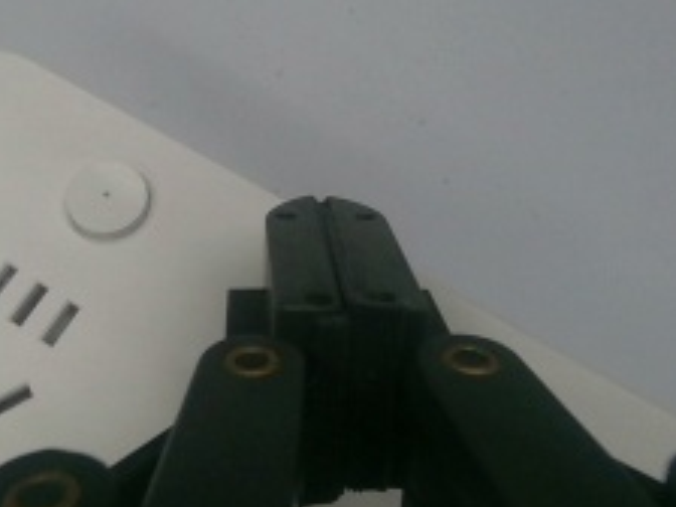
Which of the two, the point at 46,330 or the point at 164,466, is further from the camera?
the point at 46,330

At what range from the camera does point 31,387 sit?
9.6 cm

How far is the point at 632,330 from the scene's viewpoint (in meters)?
0.155

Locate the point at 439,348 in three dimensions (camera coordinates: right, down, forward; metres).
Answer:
(0.011, 0.010, 0.076)

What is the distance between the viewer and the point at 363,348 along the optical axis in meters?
0.077

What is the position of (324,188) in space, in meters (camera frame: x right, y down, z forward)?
(-0.004, -0.015, 0.152)

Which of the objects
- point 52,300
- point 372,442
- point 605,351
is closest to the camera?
point 372,442

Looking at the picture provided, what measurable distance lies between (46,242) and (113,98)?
58 mm

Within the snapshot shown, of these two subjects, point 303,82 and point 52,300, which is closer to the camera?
point 52,300

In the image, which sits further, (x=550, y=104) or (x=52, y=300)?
(x=550, y=104)

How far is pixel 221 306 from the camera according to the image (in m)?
0.104

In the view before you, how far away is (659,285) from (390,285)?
0.338ft

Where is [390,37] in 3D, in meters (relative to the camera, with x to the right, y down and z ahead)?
(0.013, -0.056, 0.170)

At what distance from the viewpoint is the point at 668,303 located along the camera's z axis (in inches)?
6.26

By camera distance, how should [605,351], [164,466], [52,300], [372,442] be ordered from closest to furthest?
[164,466] → [372,442] → [52,300] → [605,351]

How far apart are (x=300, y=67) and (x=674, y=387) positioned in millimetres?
110

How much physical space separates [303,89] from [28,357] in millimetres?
93

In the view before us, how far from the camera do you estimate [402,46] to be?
6.67 inches

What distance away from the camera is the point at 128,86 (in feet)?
0.497

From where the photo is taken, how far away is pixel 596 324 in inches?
6.06

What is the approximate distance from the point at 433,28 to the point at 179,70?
0.220 feet

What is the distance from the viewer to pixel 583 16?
0.183 metres

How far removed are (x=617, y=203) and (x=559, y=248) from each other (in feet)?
0.066
